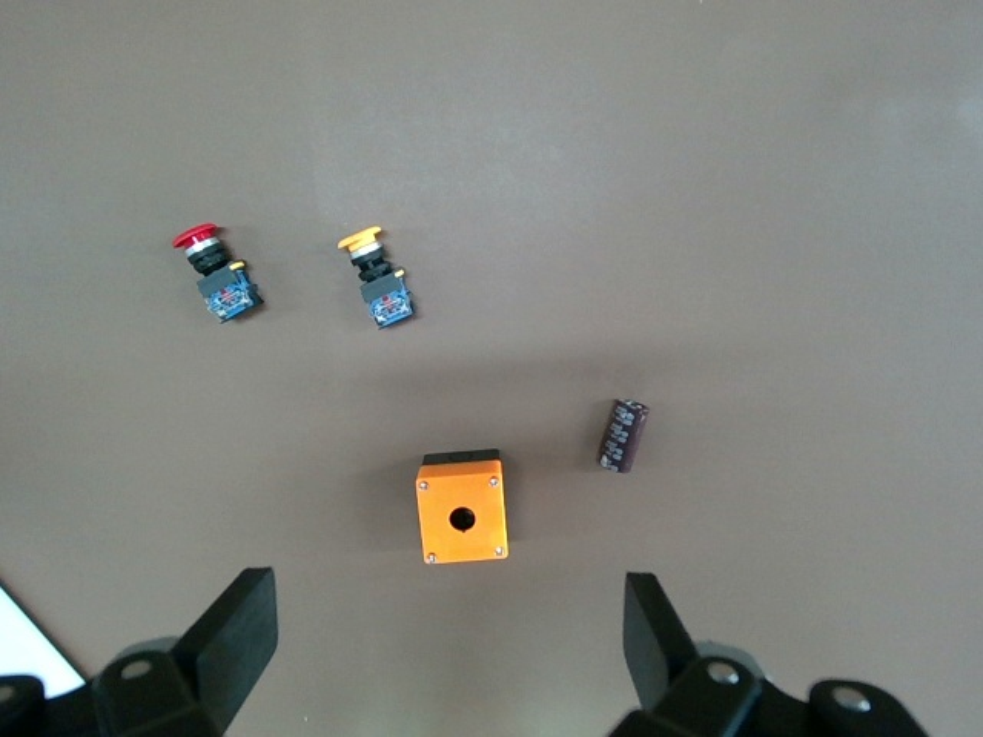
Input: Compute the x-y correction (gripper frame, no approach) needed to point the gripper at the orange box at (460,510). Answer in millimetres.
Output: left 16 millimetres; down 99 millimetres
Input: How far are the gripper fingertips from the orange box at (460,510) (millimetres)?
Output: approx 351 millimetres
